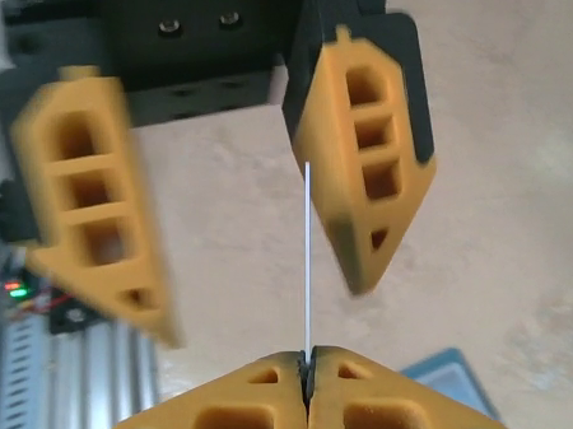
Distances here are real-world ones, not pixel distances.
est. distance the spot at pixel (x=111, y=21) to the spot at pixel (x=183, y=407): 97 mm.
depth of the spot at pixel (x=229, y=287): 493 mm.
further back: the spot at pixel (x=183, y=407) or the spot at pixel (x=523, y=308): The spot at pixel (x=523, y=308).
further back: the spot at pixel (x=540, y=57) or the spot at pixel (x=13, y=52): The spot at pixel (x=540, y=57).
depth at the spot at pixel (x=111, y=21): 124 mm.
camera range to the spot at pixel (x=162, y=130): 644 mm.
